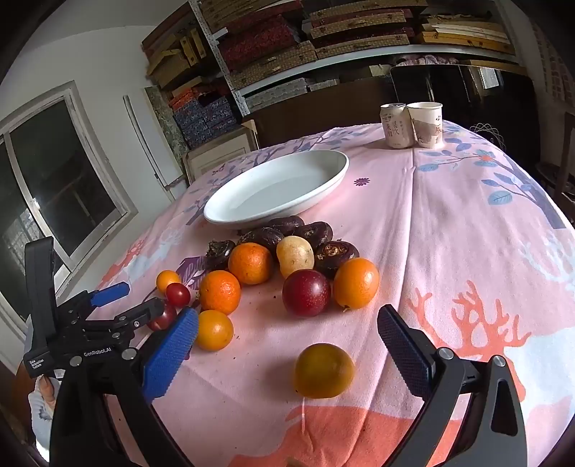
Prompt: Which object has the greater depth, pixel column 398, row 150 or pixel column 216, row 315?
(a) pixel column 216, row 315 (b) pixel column 398, row 150
Response: b

Prompt: Which has the lower depth value, pixel column 249, row 109 or pixel column 111, row 243?
(a) pixel column 249, row 109 (b) pixel column 111, row 243
Response: b

Prompt: Depth estimate for pixel column 132, row 175, please.
(a) 1159 mm (b) 714 mm
Response: a

Prompt: Could you tell me how far apart pixel column 216, row 315 and pixel column 126, row 247 really are?
(a) 145 mm (b) 304 mm (c) 638 mm (d) 1339 mm
Response: d

Prompt: So how far away from us is pixel column 126, row 247 in this picture?
(a) 1608 mm (b) 529 mm (c) 766 mm (d) 1110 mm
Response: d

Prompt: Check: pixel column 171, row 299 nearer than 100 mm to camera?
(a) Yes (b) No
Response: b

Prompt: For the log: distance between pixel column 171, row 299 and pixel column 132, row 175?
(a) 352 mm (b) 704 mm (c) 1409 mm
Response: c

